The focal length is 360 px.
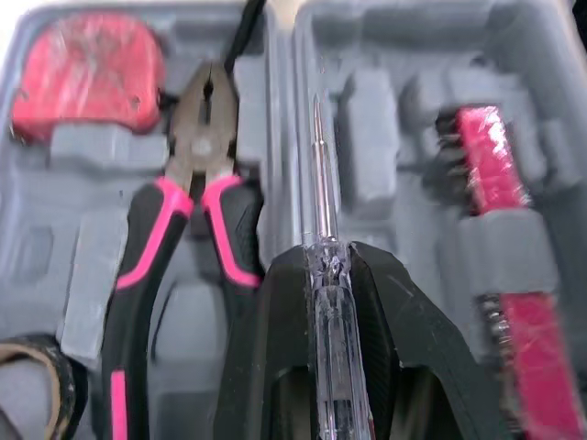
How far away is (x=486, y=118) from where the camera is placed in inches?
5.66

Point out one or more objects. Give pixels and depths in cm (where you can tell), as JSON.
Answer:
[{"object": "pink-and-black pliers", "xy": [169, 209], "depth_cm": 12.8}, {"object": "red tape measure", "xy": [86, 63], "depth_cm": 15.3}, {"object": "clear-handled screwdriver", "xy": [323, 275]}]

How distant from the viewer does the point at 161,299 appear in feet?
0.420

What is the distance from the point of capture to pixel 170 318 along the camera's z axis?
0.405 feet

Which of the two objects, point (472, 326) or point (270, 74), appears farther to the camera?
point (270, 74)

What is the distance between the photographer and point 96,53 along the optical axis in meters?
0.155

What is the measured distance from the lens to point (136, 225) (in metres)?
0.128

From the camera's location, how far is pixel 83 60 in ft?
0.505

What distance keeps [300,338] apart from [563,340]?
115 millimetres

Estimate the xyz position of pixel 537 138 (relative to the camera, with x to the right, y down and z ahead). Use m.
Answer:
(0.100, -0.035, 0.147)

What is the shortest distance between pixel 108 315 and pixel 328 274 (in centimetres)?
8.0

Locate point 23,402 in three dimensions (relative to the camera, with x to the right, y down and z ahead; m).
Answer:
(-0.087, 0.058, 0.114)

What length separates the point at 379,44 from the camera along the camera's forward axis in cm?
16.8

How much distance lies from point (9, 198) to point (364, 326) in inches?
5.75

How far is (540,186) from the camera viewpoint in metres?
0.139

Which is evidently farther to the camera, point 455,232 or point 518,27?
point 518,27

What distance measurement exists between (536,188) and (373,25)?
0.102 metres
